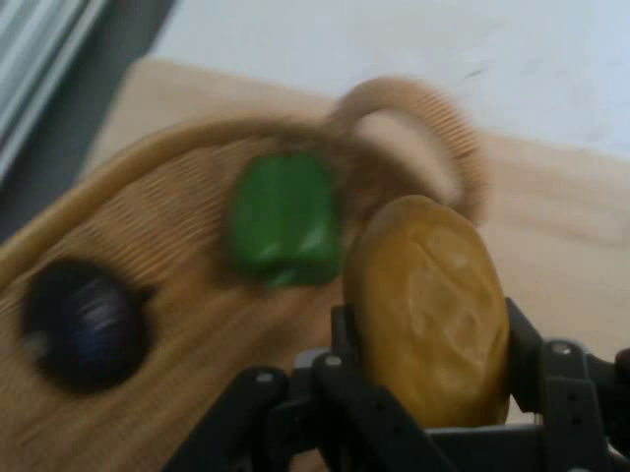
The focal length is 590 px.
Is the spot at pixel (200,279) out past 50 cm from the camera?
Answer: nope
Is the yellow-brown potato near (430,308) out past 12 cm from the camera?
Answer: yep
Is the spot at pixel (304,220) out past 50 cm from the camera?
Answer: nope
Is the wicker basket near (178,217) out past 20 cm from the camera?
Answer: yep
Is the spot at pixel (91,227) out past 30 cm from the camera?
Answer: yep
